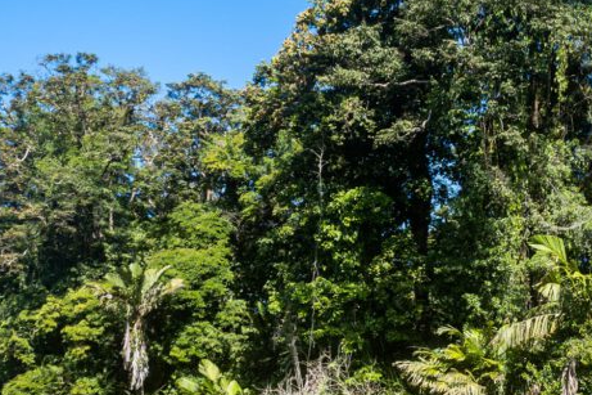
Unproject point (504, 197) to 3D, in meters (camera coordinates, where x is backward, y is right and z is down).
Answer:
(-20.91, 5.34, 0.00)

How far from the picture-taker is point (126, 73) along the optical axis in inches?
1454

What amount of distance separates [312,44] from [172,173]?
11.2 metres

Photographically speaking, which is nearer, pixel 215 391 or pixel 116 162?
pixel 215 391

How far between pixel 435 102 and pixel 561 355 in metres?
7.70

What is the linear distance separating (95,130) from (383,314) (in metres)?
18.8

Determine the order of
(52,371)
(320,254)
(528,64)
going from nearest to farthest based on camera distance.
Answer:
(528,64) < (320,254) < (52,371)

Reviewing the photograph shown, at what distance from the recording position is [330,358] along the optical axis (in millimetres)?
22872

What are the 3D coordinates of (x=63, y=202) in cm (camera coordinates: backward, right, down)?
(-3274, -900, 23)

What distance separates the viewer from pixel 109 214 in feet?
109

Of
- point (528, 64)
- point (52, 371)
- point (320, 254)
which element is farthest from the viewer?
point (52, 371)

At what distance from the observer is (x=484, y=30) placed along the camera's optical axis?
21.2 meters

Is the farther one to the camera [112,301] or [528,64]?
[112,301]

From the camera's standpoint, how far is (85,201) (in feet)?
107

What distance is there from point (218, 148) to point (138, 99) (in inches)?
244

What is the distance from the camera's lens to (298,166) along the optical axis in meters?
25.7

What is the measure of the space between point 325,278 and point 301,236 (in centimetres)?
301

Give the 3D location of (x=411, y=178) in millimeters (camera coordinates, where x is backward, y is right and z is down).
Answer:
(-25390, 3579, -584)

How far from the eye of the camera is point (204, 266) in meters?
29.4

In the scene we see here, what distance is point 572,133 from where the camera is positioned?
23272mm

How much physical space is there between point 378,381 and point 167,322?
33.9 feet

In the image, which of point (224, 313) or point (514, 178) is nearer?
point (514, 178)

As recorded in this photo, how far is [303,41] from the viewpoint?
2952cm
